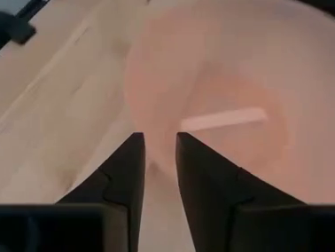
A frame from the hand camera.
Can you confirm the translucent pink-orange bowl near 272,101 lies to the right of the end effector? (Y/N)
Y.
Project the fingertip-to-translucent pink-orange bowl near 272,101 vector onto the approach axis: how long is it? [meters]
~0.143 meters.
